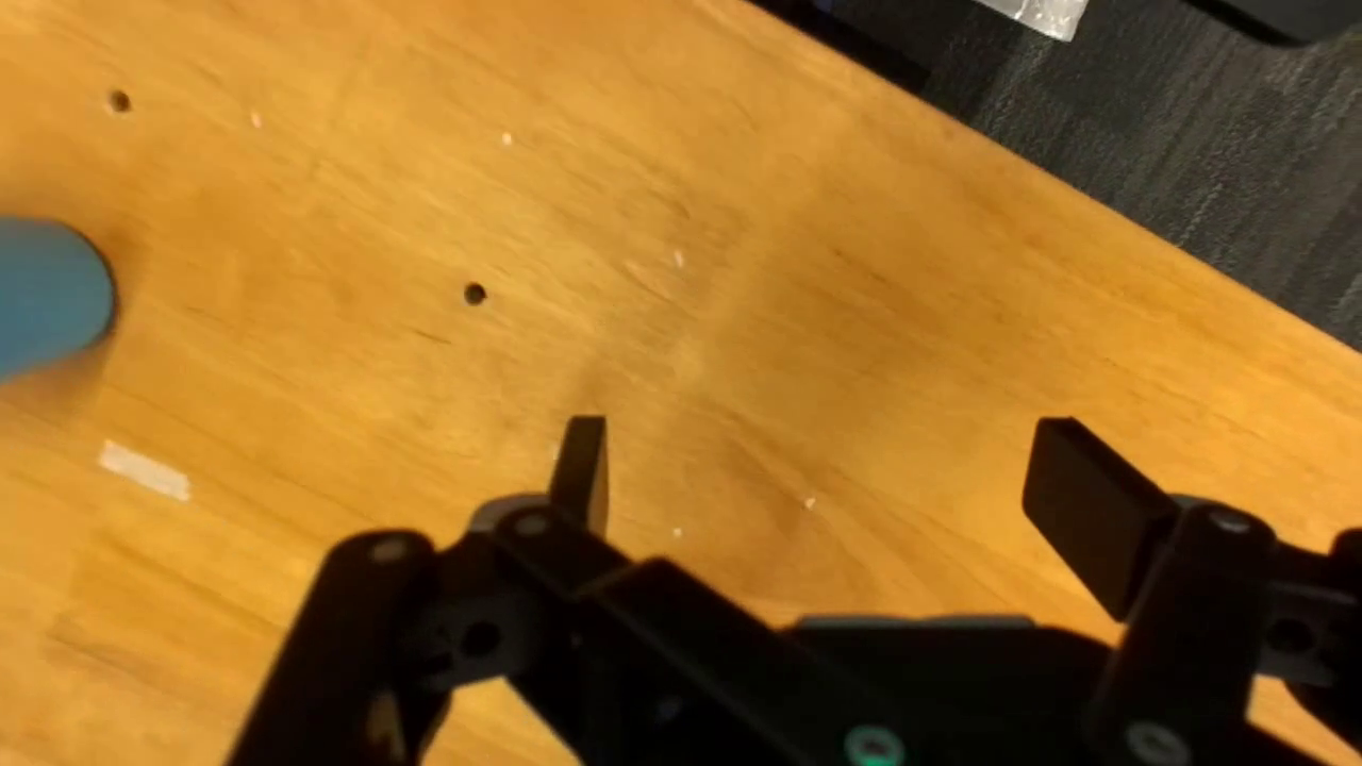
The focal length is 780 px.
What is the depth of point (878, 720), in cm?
7.0
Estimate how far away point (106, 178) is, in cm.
32.0
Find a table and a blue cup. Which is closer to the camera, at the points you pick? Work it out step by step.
Table: pixel (745, 320), depth: about 31.9 cm
Blue cup: pixel (48, 293), depth: about 28.6 cm
Compare the depths: 28.6 < 31.9
Closer: blue cup
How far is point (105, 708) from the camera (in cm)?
36.5
